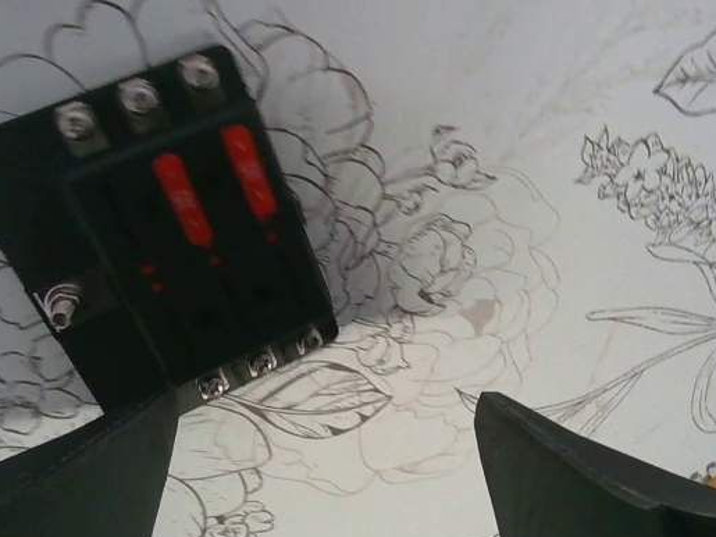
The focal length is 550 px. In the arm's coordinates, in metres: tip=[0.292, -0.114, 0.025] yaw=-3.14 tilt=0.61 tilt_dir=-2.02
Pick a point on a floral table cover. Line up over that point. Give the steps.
Floral table cover: at (531, 184)
Going straight down, the gripper lands at: (289, 371)
Offset right in the image ~ 0.080 m
Offset up in the image ~ 0.055 m
Image right, in the arm's axes = (cos(yaw), sin(yaw)) = (cos(-3.14), sin(-3.14)) = (-1.000, -0.002)
Image up, in the arm's axes = (-sin(yaw), cos(yaw)) = (0.002, -1.000)
Move = offset right * image right + offset up * image up = 0.080 * (-1.000, -0.002) + 0.055 * (0.002, -1.000) = (-0.080, -0.055) m
Target = tip + move = (0.292, -0.114) + (-0.080, -0.055) = (0.212, -0.169) m
Distance to move = sqrt((-0.080)**2 + (-0.055)**2) = 0.097 m
Lined up before the move (within 0.02 m)? 0.097 >= 0.02, so no
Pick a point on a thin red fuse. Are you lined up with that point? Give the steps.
Thin red fuse: at (241, 149)
Going straight down, the gripper lands at: (289, 371)
Offset right in the image ~ -0.013 m
Offset up in the image ~ 0.065 m
Image right, in the arm's axes = (cos(yaw), sin(yaw)) = (cos(-3.14), sin(-3.14)) = (-1.000, -0.002)
Image up, in the arm's axes = (-sin(yaw), cos(yaw)) = (0.002, -1.000)
Move = offset right * image right + offset up * image up = -0.013 * (-1.000, -0.002) + 0.065 * (0.002, -1.000) = (0.013, -0.065) m
Target = tip + move = (0.292, -0.114) + (0.013, -0.065) = (0.305, -0.179) m
Distance to move = sqrt(0.013**2 + (-0.065)**2) = 0.066 m
Lined up (within 0.02 m)? 0.066 >= 0.02, so no
